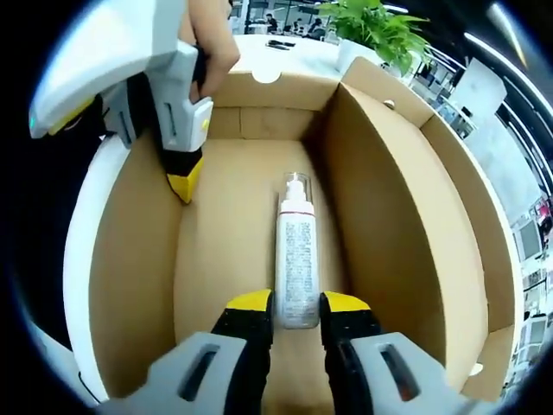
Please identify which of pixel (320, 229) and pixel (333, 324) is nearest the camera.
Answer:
Pixel (333, 324)
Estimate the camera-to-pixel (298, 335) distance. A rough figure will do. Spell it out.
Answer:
Twelve centimetres
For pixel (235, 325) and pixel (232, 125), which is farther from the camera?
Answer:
Pixel (232, 125)
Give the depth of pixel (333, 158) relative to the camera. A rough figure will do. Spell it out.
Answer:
Eighteen centimetres
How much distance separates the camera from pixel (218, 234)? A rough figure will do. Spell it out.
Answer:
Fifteen centimetres
